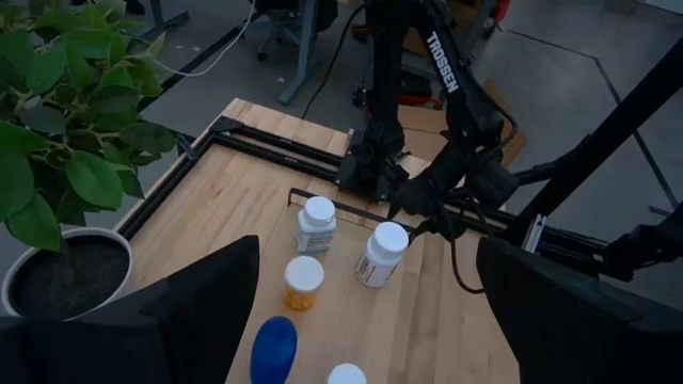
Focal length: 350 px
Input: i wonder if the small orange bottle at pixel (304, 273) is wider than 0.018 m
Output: Yes
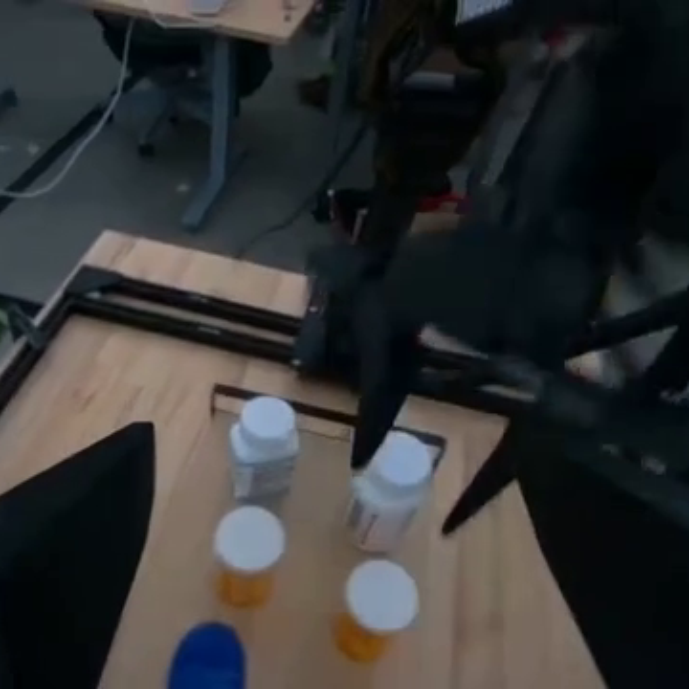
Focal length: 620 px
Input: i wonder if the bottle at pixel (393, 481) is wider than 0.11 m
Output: No
